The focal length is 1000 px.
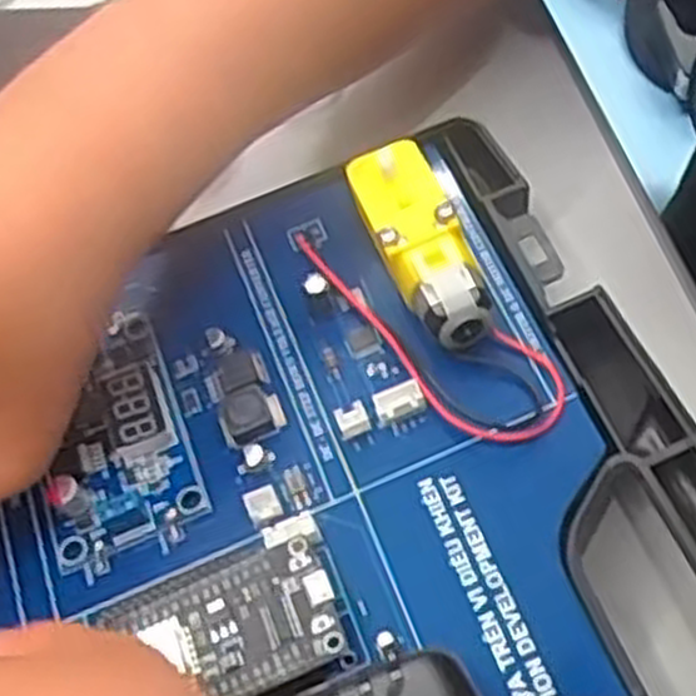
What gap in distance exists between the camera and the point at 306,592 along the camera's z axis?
0.784 ft

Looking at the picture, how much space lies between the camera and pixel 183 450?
0.913 feet

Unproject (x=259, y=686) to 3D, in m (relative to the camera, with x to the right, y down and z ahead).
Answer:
(-0.019, 0.076, 0.231)

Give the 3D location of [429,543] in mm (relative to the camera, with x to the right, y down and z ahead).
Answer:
(22, 50, 255)

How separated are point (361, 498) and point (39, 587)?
0.085 meters

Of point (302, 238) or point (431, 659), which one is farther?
point (302, 238)

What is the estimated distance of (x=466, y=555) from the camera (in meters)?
0.251

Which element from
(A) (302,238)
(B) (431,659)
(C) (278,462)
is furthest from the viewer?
(A) (302,238)

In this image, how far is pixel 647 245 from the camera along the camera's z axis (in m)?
0.326

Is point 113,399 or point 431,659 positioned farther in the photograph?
point 113,399

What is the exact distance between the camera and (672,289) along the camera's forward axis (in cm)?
31.5

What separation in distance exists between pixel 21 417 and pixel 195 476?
0.056m

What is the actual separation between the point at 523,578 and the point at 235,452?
8.4cm

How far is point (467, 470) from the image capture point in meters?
0.261

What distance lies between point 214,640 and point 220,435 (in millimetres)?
61

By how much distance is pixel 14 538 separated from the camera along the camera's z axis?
0.892 feet

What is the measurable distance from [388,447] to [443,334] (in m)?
0.034

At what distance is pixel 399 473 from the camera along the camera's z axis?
26.5 centimetres

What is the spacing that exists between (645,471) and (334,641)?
8.9 centimetres

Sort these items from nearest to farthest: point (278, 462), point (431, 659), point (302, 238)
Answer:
point (431, 659)
point (278, 462)
point (302, 238)

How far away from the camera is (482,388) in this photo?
0.271 m

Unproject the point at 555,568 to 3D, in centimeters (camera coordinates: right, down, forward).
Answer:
(5.2, 5.5, 24.4)
